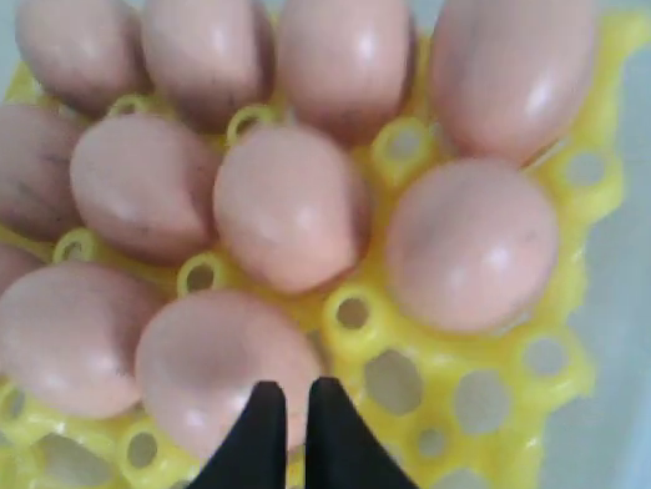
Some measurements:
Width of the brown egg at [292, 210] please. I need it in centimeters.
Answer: 4.4 centimeters
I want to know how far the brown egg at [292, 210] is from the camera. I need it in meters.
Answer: 0.155 meters
